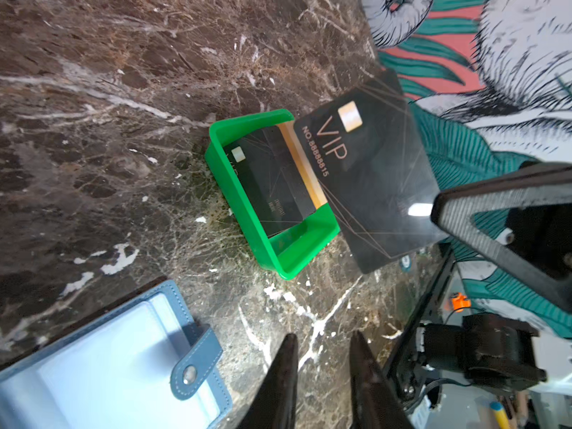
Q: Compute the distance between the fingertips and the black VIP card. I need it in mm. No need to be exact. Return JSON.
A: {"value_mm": 75}
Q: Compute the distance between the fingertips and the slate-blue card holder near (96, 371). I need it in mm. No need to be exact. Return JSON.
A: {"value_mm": 140}
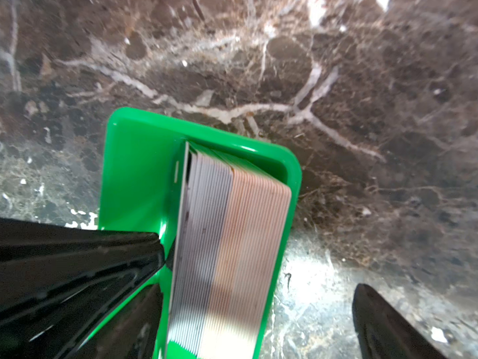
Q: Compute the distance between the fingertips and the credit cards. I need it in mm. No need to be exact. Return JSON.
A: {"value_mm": 25}
